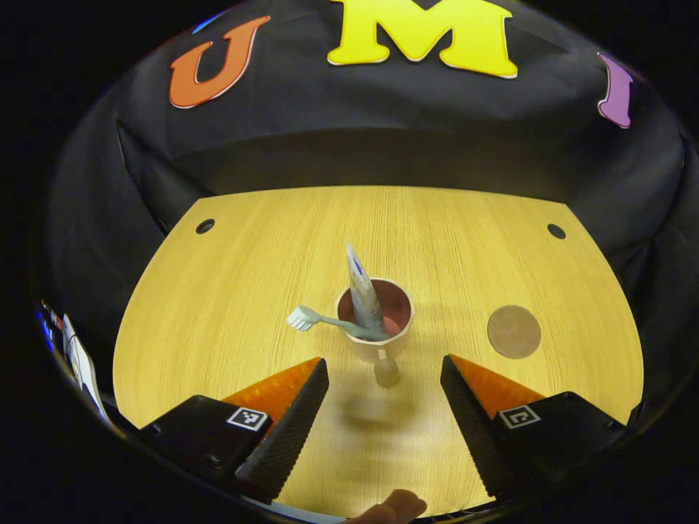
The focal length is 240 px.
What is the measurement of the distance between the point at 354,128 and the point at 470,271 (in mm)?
336

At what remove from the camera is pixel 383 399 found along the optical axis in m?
0.206

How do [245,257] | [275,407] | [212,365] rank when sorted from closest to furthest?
[275,407], [212,365], [245,257]

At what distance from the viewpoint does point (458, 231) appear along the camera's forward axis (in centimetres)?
35.7

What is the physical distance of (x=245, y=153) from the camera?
1.356 ft

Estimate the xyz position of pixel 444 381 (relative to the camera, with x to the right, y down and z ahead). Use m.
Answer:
(0.061, 0.092, 0.128)

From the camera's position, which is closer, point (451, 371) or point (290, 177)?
point (451, 371)

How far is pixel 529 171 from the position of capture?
1.165 feet

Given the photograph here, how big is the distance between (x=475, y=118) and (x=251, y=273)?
48.4cm

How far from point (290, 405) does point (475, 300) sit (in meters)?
0.266

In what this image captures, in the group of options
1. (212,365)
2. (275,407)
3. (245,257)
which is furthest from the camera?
(245,257)

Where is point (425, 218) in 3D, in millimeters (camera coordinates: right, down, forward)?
(132, -88, 387)

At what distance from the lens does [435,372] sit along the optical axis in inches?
8.53

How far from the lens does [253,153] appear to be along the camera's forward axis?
1.358 feet

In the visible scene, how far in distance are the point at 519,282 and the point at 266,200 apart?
51.8 cm

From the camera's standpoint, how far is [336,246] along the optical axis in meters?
0.361

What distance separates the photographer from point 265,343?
0.264 meters

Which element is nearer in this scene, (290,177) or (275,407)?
(275,407)

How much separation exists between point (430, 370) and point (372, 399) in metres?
0.075

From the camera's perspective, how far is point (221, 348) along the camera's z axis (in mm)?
261

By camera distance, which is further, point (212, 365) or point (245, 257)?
point (245, 257)

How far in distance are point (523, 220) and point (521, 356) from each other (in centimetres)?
31.4

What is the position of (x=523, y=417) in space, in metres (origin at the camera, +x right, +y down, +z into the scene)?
(0.063, 0.069, 0.050)
